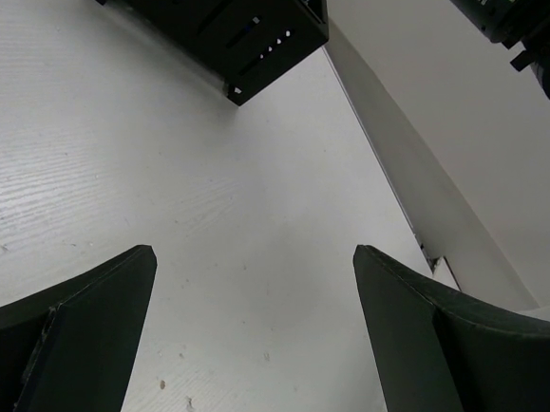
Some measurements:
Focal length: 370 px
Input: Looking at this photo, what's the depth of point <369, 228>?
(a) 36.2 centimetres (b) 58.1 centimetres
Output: b
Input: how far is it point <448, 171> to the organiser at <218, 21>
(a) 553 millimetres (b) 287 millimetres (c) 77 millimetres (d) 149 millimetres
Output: a
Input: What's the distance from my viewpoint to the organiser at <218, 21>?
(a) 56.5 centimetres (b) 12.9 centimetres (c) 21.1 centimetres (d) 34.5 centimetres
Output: d
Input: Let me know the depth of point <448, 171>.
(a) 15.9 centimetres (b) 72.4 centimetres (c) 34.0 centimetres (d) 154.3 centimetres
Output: b
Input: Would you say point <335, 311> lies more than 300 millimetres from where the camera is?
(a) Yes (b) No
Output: a
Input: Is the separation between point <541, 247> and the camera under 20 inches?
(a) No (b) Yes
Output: a
